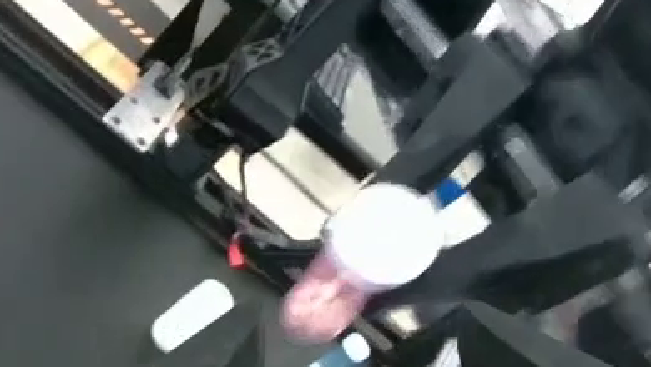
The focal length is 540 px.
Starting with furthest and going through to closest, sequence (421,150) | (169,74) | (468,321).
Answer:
1. (169,74)
2. (421,150)
3. (468,321)

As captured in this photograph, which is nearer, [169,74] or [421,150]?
[421,150]

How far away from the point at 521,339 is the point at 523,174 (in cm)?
11.0

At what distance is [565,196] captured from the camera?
0.522ft

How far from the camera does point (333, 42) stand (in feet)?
1.59

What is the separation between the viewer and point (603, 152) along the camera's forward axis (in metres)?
0.17

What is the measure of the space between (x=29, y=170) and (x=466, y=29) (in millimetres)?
359

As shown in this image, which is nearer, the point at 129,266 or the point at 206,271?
the point at 129,266

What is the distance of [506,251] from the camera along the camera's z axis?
0.15 metres

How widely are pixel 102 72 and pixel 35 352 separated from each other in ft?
1.07

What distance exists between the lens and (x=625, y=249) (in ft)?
0.50

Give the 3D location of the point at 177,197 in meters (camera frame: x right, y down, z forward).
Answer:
(-0.146, 0.015, 0.532)

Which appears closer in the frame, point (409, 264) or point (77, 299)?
point (409, 264)

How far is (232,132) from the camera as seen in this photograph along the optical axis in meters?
0.51

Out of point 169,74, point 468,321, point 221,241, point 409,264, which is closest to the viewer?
point 468,321

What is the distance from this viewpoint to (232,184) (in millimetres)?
620

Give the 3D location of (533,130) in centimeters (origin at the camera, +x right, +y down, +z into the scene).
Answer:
(7.1, -1.8, 18.8)

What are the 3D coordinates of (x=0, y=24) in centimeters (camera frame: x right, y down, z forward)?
(-29.2, -14.3, 49.0)

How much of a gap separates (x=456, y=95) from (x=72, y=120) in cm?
42.2

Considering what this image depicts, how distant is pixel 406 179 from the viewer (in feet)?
0.53

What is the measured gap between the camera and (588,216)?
15.5cm

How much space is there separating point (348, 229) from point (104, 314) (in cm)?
31.0

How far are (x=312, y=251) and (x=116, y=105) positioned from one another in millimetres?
247
